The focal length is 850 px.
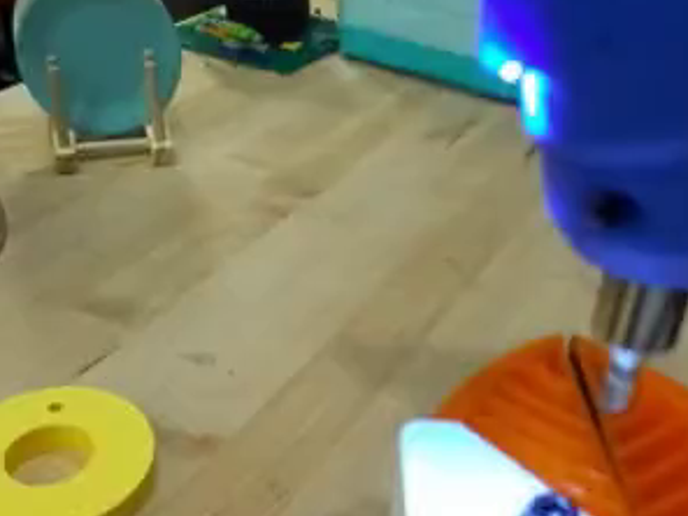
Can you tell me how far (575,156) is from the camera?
0.337 ft

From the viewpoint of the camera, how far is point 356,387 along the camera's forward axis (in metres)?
0.432

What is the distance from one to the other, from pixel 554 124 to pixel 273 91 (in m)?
0.684

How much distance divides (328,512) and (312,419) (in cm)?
5.8

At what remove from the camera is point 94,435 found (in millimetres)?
371

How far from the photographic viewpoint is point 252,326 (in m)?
0.470

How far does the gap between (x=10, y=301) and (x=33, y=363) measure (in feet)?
0.205

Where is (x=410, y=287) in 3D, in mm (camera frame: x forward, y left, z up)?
(512, -40, -18)

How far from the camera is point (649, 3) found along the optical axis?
0.088 meters

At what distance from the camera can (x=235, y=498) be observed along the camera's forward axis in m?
0.364

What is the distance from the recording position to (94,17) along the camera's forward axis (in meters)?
0.621

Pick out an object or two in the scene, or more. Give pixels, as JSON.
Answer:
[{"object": "flat yellow ring-shaped disc", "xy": [47, 470]}]

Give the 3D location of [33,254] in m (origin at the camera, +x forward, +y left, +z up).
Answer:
(0.523, 0.189, 0.002)

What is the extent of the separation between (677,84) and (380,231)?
477 mm

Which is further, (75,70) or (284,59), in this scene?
(284,59)

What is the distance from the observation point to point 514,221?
1.921ft

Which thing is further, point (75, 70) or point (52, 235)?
point (75, 70)

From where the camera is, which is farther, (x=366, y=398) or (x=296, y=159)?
(x=296, y=159)
